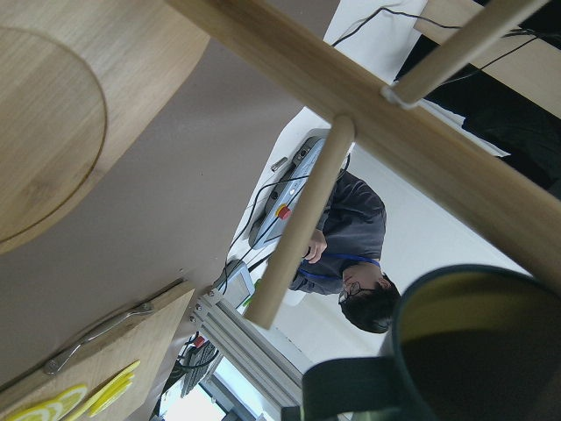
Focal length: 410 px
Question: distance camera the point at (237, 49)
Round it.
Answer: 17 centimetres.

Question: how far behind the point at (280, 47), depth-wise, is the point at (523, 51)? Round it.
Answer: 62 centimetres.

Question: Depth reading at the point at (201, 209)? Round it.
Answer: 41 centimetres.

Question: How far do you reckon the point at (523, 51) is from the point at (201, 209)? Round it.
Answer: 73 centimetres.

